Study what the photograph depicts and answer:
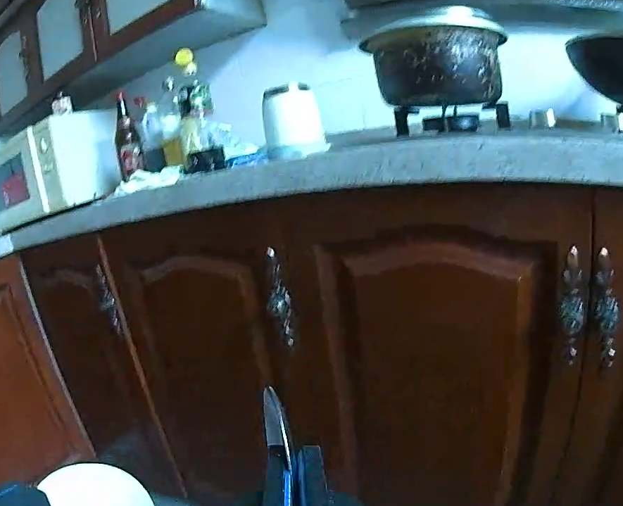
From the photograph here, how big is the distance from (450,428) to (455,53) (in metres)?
0.555

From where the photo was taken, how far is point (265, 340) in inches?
26.11

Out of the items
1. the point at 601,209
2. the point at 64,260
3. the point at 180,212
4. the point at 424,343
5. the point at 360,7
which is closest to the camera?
the point at 601,209

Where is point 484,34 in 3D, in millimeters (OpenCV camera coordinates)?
(272, -361, 591)

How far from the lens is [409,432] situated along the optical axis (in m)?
0.595

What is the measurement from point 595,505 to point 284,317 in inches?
22.47

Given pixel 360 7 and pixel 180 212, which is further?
pixel 360 7

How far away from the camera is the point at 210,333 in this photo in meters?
0.712

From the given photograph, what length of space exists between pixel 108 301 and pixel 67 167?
53.3 centimetres

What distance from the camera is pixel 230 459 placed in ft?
2.614

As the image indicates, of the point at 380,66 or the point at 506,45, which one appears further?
the point at 506,45

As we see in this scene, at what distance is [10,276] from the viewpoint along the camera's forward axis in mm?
919

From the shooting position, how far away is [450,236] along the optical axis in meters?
0.500

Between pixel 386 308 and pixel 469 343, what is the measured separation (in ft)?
0.386

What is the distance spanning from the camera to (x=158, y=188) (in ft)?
2.148

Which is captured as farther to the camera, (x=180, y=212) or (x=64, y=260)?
(x=64, y=260)

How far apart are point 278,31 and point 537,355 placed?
1.027m

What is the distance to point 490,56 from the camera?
0.607m

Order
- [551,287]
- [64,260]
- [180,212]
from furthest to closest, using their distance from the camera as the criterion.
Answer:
[64,260] → [180,212] → [551,287]

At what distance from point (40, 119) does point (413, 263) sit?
144.2 centimetres

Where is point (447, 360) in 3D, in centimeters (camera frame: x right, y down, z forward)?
(18.1, 13.5, 54.1)

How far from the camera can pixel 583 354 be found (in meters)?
0.452

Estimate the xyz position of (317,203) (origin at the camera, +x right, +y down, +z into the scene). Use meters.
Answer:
(0.008, -0.065, 0.561)
